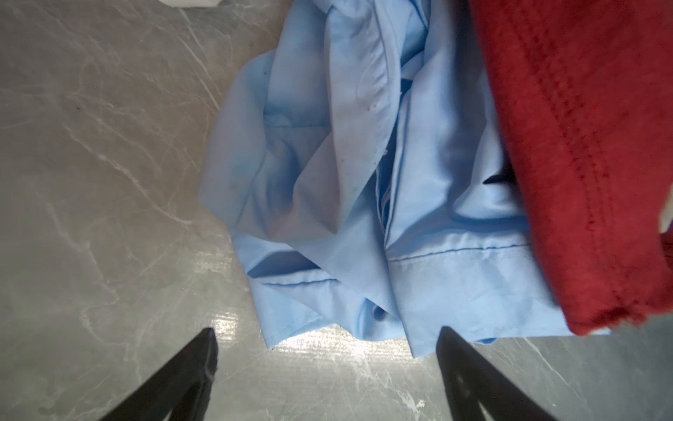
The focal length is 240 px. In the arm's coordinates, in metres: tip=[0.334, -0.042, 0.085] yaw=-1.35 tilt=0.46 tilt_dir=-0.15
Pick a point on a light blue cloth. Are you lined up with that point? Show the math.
Light blue cloth: at (356, 152)
Going straight down, the gripper lands at: (312, 292)
Offset right in the image ≈ 0.013 m
Offset up in the image ≈ 0.072 m
Image right, in the arm's axes = (cos(yaw), sin(yaw)) = (cos(-1.35), sin(-1.35)) = (0.219, -0.976)
Image up, in the arm's axes = (-sin(yaw), cos(yaw)) = (0.976, 0.219)
Move = offset right × image right + offset up × image up = 0.013 × (0.219, -0.976) + 0.072 × (0.976, 0.219) = (0.073, 0.003) m
Goal = tip + move = (0.334, -0.042) + (0.073, 0.003) = (0.407, -0.039) m
Distance to move = √(0.073² + 0.003²) = 0.073 m
Lined up (within 0.02 m)? 0.073 ≥ 0.02, so no
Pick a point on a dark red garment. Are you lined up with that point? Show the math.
Dark red garment: at (578, 59)
Going straight down, the gripper lands at: (312, 292)
Offset right in the image ≈ 0.078 m
Offset up in the image ≈ 0.096 m
Image right, in the arm's axes = (cos(yaw), sin(yaw)) = (cos(-1.35), sin(-1.35)) = (0.219, -0.976)
Image up, in the arm's axes = (-sin(yaw), cos(yaw)) = (0.976, 0.219)
Move = offset right × image right + offset up × image up = 0.078 × (0.219, -0.976) + 0.096 × (0.976, 0.219) = (0.111, -0.055) m
Goal = tip + move = (0.334, -0.042) + (0.111, -0.055) = (0.445, -0.097) m
Distance to move = √(0.111² + (-0.055)²) = 0.124 m
Lined up (within 0.02 m)? 0.124 ≥ 0.02, so no
